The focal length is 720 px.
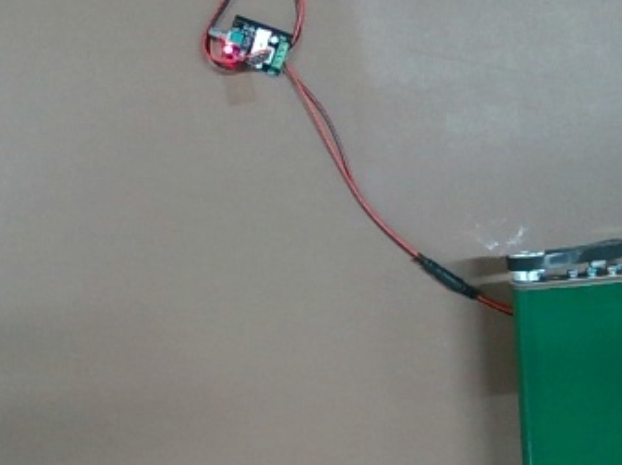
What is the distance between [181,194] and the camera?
584 millimetres

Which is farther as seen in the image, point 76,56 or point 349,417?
point 349,417

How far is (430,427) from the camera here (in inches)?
24.24

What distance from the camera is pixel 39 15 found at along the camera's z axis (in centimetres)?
56.4

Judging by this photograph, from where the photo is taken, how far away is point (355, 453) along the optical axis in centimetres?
61.2

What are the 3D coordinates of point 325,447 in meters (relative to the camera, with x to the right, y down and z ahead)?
(0.012, 0.184, 0.609)

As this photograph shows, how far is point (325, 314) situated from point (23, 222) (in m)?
0.264

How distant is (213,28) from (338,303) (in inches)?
9.68

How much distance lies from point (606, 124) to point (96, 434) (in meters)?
0.495

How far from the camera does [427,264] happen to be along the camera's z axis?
1.981 ft

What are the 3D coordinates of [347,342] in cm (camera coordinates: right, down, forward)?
(3.0, 9.2, 60.5)

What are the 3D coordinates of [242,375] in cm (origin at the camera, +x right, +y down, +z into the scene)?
(-5.9, 12.1, 59.9)

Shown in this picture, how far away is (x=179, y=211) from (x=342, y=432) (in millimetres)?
233

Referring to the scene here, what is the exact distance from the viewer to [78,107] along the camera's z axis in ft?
1.878

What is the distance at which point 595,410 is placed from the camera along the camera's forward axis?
0.553 metres

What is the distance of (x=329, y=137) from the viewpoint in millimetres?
591

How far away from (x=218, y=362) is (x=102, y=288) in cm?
11.6

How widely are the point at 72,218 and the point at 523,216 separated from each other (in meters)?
0.371

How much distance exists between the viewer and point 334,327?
603 millimetres
